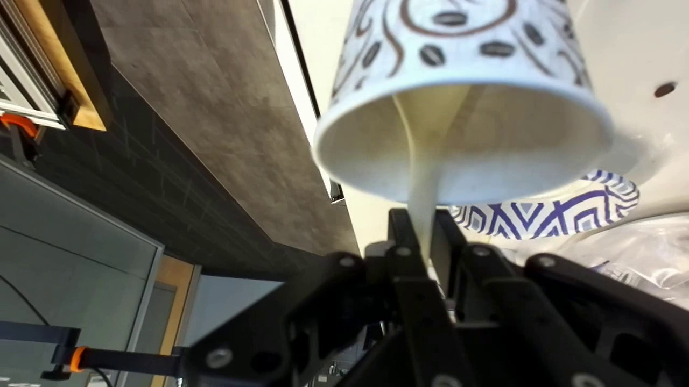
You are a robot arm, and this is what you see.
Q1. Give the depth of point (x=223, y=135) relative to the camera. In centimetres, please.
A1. 218.3 centimetres

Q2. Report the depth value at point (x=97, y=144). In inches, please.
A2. 97.6 inches

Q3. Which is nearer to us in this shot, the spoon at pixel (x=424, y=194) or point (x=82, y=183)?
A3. the spoon at pixel (x=424, y=194)

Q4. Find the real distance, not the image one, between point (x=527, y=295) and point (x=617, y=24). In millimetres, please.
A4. 186 millimetres

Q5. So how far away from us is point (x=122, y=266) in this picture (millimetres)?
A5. 4315 millimetres

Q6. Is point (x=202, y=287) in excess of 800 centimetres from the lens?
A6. no

